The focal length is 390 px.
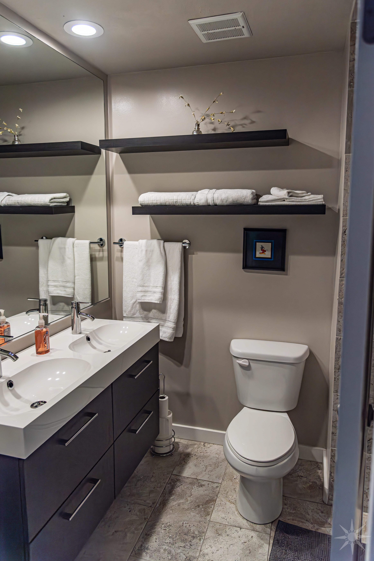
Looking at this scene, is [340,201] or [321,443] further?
[321,443]

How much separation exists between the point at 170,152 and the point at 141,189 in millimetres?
299

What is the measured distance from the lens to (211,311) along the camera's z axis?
2.53 m

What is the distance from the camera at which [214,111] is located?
2336mm

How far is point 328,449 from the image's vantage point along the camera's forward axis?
2.15m

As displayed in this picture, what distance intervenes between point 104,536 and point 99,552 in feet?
0.30

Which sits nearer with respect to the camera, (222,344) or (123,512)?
(123,512)

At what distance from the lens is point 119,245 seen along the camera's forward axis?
8.58 feet

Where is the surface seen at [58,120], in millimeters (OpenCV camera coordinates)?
(-701, -869, 2146)

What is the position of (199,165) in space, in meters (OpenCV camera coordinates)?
(0.08, -0.70, 2.41)

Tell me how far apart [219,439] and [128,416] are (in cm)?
94

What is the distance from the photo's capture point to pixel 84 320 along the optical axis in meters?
2.41

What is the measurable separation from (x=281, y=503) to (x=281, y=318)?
999mm

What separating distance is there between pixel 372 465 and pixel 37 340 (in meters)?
1.68

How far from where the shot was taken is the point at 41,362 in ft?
5.64

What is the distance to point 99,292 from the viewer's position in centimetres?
256

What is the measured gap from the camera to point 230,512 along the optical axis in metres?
2.06

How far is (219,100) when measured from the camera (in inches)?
91.3

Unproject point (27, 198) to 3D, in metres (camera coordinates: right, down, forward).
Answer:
(-0.78, -0.40, 1.93)

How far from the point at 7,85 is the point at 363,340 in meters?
1.97

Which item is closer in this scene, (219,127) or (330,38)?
(330,38)
